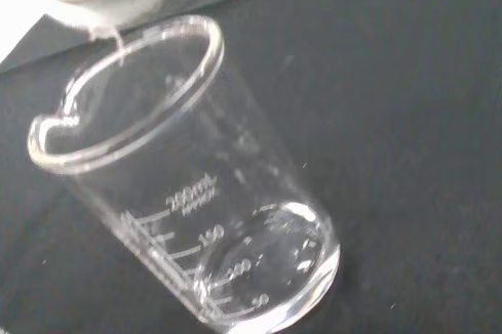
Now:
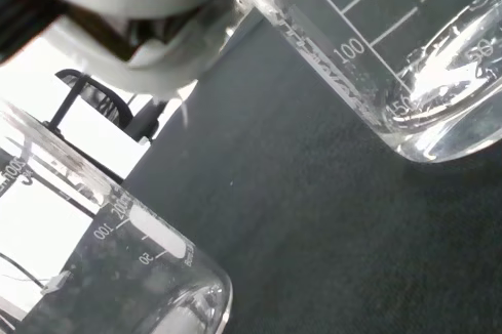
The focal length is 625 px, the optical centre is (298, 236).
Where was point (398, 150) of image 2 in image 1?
[204, 319]
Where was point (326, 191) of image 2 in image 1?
[143, 316]
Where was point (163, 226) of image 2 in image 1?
out of view
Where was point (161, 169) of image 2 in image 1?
out of view
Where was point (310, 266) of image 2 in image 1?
out of view
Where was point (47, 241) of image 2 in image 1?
out of view
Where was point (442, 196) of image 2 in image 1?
out of view
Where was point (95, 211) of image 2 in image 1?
out of view
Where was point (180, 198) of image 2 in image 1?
out of view
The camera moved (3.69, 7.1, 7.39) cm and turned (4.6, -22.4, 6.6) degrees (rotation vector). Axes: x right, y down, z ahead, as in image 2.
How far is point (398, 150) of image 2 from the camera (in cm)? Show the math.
In image 1: (204, 319)
Lens distortion: small
Corrected for the turn = (204, 319) rotated by (-4.6, 22.4, -6.6) degrees = (466, 370)
Shift in y = 370 − 150 = 220 px
Pixels from centre = 370 − 236 = 134 px
Depth = (focal length × move down − pixels from centre × move ahead) / shift = (625 × 7.1 − 134 × 7.39) / 220 = (4437.5 − 990.26) / 220 = 3447.24 / 220 = 15.7 cm
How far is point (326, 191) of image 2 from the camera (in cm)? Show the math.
In image 1: (143, 316)
Lens distortion: small
Corrected for the turn = (143, 316) rotated by (-4.6, 22.4, -6.6) degrees = (403, 370)
Shift in y = 370 − 191 = 179 px
Pixels from centre = 370 − 236 = 134 px
Depth = (focal length × move down − pixels from centre × move ahead) / shift = (625 × 7.1 − 134 × 7.39) / 179 = (4437.5 − 990.26) / 179 = 3447.24 / 179 = 19.3 cm
